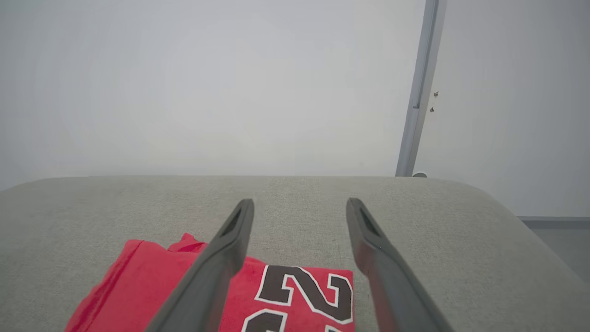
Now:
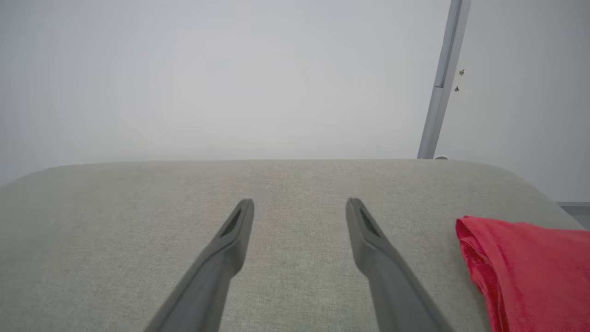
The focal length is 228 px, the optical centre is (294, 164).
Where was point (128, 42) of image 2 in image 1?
[117, 60]
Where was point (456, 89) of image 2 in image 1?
[431, 110]
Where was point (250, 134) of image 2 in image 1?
[235, 150]
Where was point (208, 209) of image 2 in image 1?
[184, 226]
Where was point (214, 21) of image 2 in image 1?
[201, 43]
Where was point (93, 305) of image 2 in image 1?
[64, 320]
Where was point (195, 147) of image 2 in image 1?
[180, 162]
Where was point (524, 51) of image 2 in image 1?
[493, 75]
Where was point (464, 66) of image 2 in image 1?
[438, 88]
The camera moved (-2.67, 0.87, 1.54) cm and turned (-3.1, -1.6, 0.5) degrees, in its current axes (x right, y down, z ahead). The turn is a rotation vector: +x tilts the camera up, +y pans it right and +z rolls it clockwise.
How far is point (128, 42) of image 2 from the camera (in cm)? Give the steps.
Same point in image 1: (117, 60)
Lens distortion: too large to triangulate
Depth ≈ 50.7 cm
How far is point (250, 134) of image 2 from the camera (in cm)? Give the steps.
Same point in image 1: (235, 150)
Lens distortion: small
With the camera's turn undone = (235, 150) rotated by (3.1, 1.6, -0.5) degrees = (241, 138)
Shift in x = 241 - 250 = -9 px, too small to triangulate
Depth ≈ 60.9 cm
